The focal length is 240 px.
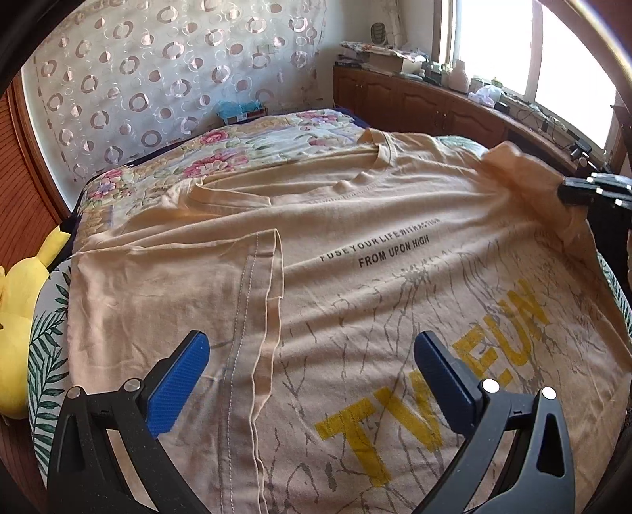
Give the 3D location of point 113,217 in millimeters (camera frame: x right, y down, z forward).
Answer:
(-698, -146, 623)

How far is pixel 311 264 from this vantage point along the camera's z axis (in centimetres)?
14.9

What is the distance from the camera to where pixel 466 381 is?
0.210 ft

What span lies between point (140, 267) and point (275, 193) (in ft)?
0.404

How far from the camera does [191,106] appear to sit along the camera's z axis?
4.451 feet

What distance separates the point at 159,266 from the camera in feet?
0.477

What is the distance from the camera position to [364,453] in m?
0.082

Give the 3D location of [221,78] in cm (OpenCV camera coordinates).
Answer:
(-67.1, -130.3, 133.2)

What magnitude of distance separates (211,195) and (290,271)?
0.095 meters

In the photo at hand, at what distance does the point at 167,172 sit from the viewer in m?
0.829

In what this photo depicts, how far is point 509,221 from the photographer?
18.3cm

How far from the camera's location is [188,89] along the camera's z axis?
1255 millimetres

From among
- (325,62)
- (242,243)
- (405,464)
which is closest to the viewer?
(405,464)

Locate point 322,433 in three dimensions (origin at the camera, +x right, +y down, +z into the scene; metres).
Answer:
(0.003, 0.079, 0.089)

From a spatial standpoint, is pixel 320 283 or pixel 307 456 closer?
pixel 307 456

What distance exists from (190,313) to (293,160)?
0.168 meters

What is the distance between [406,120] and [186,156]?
1320 millimetres

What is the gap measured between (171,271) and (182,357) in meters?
0.083

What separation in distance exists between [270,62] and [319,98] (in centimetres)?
54.9

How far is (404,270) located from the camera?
0.497 feet

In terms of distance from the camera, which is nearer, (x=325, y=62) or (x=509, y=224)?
(x=509, y=224)

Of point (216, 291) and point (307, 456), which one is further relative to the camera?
point (216, 291)

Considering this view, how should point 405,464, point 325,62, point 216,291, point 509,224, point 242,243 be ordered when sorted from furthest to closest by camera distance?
1. point 325,62
2. point 509,224
3. point 242,243
4. point 216,291
5. point 405,464
